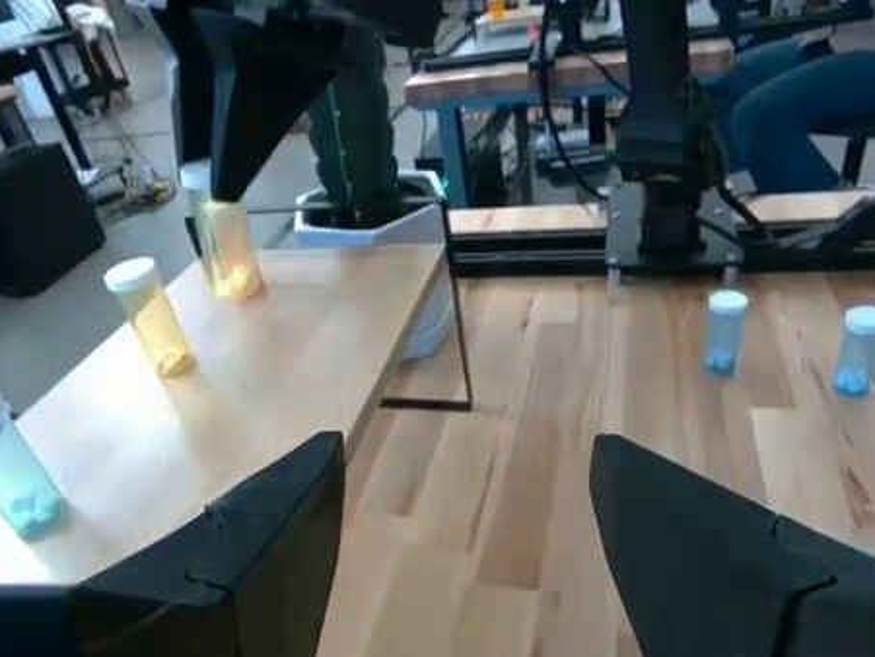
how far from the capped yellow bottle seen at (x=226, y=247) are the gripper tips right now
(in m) approximately 0.325 m
